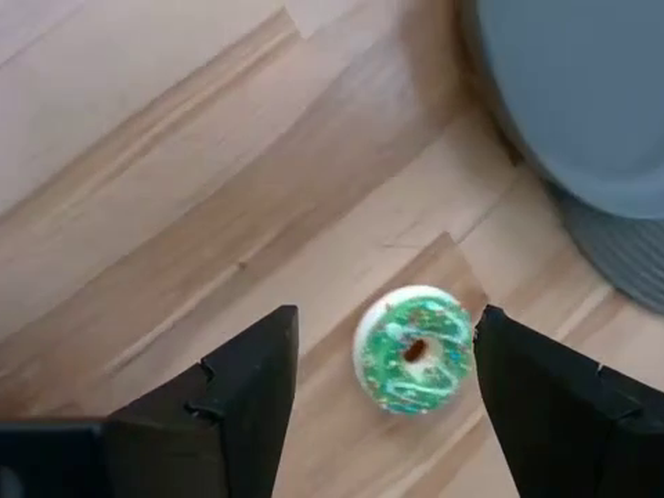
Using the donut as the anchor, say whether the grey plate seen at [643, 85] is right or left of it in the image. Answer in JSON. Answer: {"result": "right"}
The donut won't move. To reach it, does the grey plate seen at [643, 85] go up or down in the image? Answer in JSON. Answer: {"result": "down"}
